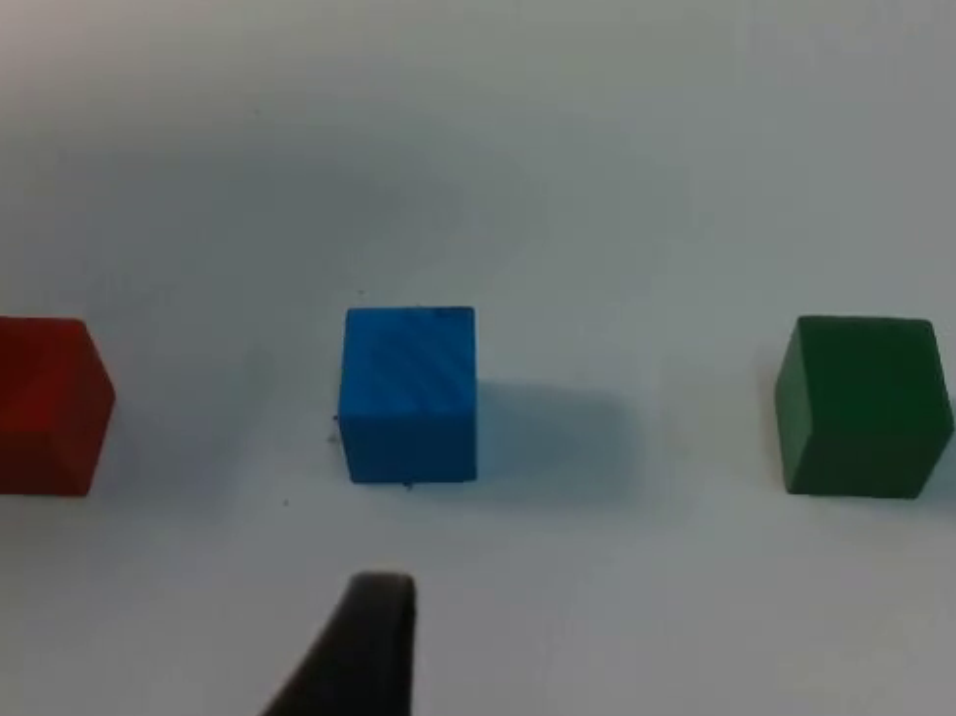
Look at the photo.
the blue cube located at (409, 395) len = 6.9 centimeters
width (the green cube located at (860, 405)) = 6.9 centimeters
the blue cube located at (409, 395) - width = 4.9 centimeters
